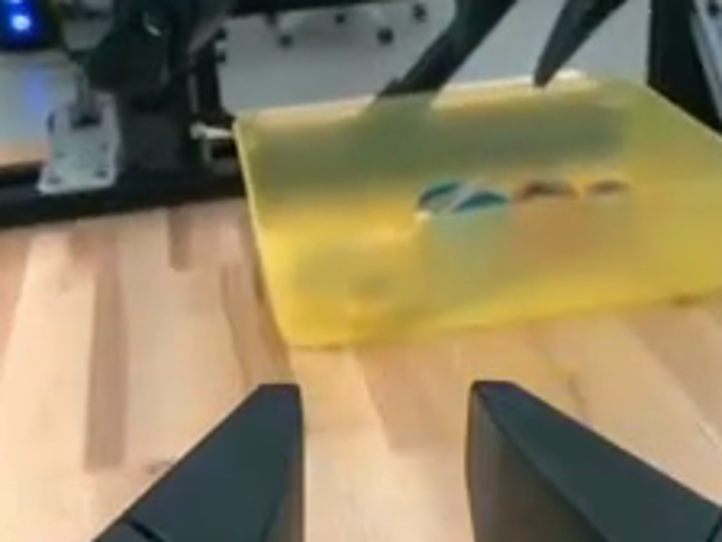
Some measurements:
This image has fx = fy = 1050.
How far from the camera would you say the spot at pixel (272, 327) is? (Unit: millimeters) Answer in JSON.
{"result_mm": 545}

What is the distance between the camera and the spot at pixel (204, 37)? (Unit: millimeters) Answer in JSON.
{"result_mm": 667}

Say whether the spot at pixel (98, 120) sits closer to the lens than the spot at pixel (246, 469) does. Answer in JSON.
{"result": false}

